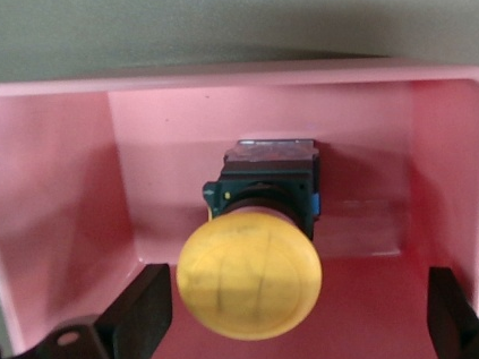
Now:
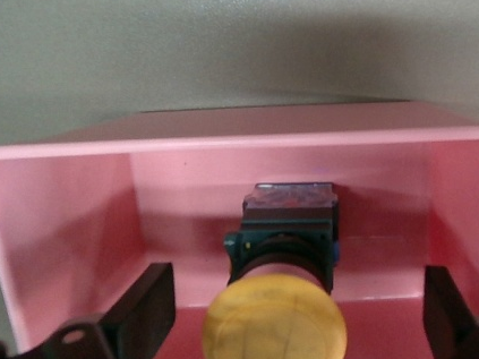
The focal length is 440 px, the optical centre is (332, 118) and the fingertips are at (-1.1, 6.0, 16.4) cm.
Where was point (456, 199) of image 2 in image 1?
[433, 152]
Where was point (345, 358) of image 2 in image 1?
[321, 299]
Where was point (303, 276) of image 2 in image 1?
[278, 216]
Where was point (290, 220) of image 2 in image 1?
[270, 171]
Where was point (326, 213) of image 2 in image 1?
[306, 165]
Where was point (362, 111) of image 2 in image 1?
[343, 63]
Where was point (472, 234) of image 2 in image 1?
[447, 185]
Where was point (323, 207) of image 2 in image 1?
[303, 160]
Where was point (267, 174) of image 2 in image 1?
[250, 131]
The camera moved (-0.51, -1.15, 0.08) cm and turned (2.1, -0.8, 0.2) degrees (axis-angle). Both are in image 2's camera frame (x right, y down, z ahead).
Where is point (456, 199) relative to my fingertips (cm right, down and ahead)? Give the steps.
Same point in image 1: (433, 152)
Lens distortion: small
With the camera's turn undone = (433, 152) rotated by (-2.1, 0.8, -0.2) degrees = (440, 168)
Disparity in y = 168 - 199 = -31 px
Pixels from centre = 168 - 118 = 50 px
Depth = (focal length × move down - pixels from centre × move ahead) / disparity = (440 × (-1.15) - 50 × 0.08) / (-31) = (-506 - 4) / (-31) = -510 / (-31) = 16.5 cm
Right of the camera = (x - centre x) × depth / focal length = (456 - 332) × 16.5 / 440 = 4.7 cm
Down from the camera = (y - centre y) × depth / focal length = (199 - 118) × 16.5 / 440 = 3.0 cm
Offset = (right, down, depth) - fingertips = (4.7, 3.0, 16.5) - (-1.1, 6.0, 16.4) = (5.8, -3.0, 0.1) cm
Between the fingers? no
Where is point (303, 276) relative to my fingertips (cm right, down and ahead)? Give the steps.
Same point in image 1: (278, 216)
Lens distortion: small
With the camera's turn undone = (278, 216) rotated by (-2.1, 0.8, -0.2) degrees = (284, 233)
Disparity in y = 233 - 276 = -43 px
Pixels from centre = 233 - 118 = 115 px
Depth = (focal length × move down - pixels from centre × move ahead) / disparity = (440 × (-1.15) - 115 × 0.08) / (-43) = (-506 - 9.2) / (-43) = -515.2 / (-43) = 12.0 cm
Right of the camera = (x - centre x) × depth / focal length = (303 - 332) × 12.0 / 440 = -0.8 cm
Down from the camera = (y - centre y) × depth / focal length = (276 - 118) × 12.0 / 440 = 4.3 cm
Offset = (right, down, depth) - fingertips = (-0.8, 4.3, 12.0) - (-1.1, 6.0, 16.4) = (0.3, -1.7, -4.4) cm
Between the fingers? no
